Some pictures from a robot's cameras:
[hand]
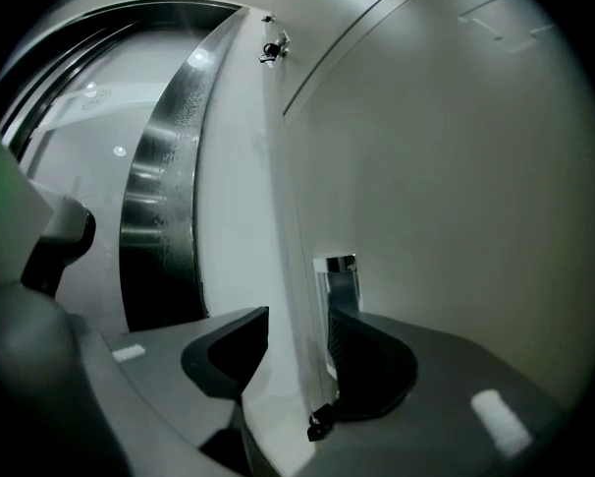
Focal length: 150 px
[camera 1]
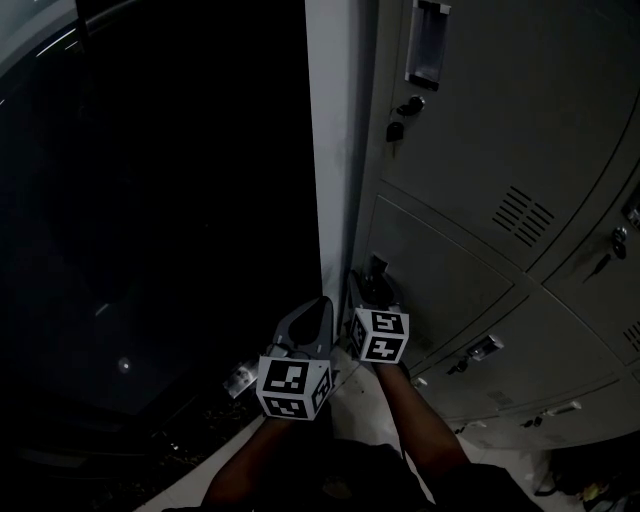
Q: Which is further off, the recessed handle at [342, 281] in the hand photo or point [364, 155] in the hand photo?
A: the recessed handle at [342, 281] in the hand photo
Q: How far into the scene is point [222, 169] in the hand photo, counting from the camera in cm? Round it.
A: 15 centimeters
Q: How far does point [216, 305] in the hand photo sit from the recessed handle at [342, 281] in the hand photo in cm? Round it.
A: 12 centimeters
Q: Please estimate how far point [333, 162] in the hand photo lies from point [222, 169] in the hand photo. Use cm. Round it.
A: 13 centimeters
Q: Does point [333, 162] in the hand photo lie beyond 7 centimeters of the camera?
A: yes
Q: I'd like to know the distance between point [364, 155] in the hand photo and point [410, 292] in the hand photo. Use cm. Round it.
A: 8 centimeters
